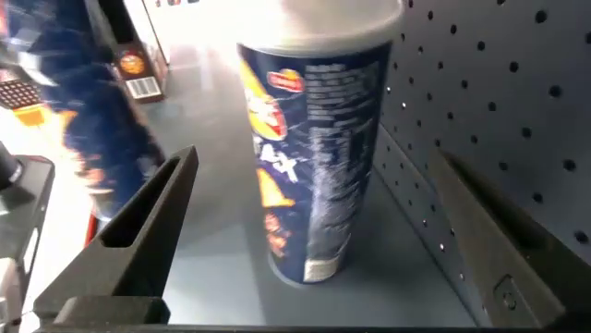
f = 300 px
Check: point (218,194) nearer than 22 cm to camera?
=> No.
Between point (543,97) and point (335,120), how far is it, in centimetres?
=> 10.2 cm.
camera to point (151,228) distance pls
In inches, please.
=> 3.2 in.
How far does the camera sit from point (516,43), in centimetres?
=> 14.8 cm.
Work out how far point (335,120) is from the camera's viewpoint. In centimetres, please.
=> 12.9 cm.
